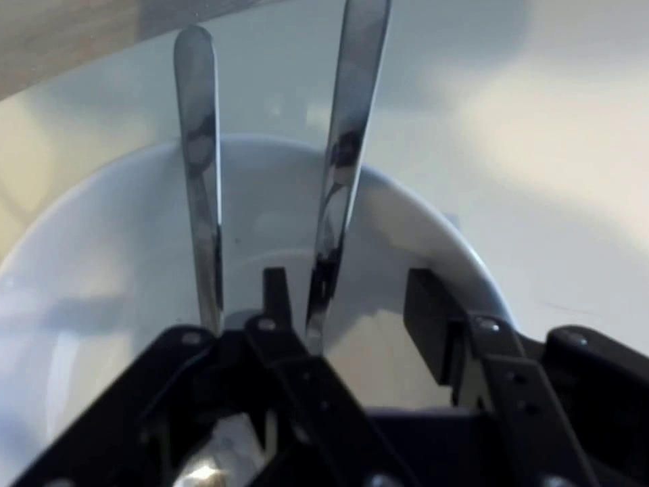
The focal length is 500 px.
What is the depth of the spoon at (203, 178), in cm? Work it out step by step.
Physical size ≈ 1.1 cm
Endpoints: (185, 180), (220, 177)
Apparent size = √((220 − 185)² + (180 − 177)²) = 35 px
Depth = focal length × physical size / apparent size = 500 × 1.1 / 35 = 15.7 cm
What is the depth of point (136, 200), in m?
0.161
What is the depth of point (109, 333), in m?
0.181
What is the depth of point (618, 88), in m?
0.195
